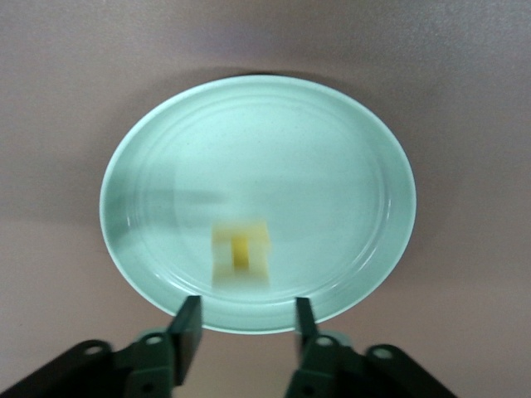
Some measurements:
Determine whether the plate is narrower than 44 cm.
yes
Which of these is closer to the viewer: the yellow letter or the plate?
the plate
